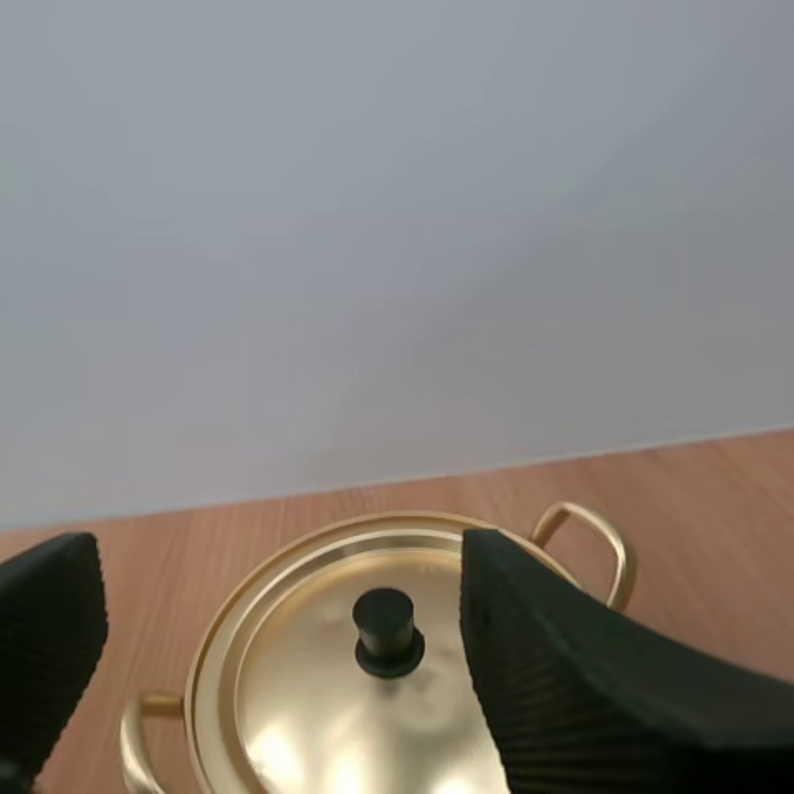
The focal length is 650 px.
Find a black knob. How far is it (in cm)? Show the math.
Location: (389, 652)
Edge pixels: (385, 587), (392, 676)
Span in the image = √((392 - 385)² + (676 - 587)²) = 89 px
True span ≈ 3.2 cm
Depth = focal length · true span / span in the image = 650 · 3.2 / 89 = 23.4 cm
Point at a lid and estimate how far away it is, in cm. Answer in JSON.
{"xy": [326, 693], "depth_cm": 23.6}
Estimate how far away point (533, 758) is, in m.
0.082
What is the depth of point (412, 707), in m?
0.228
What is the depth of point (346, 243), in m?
0.362
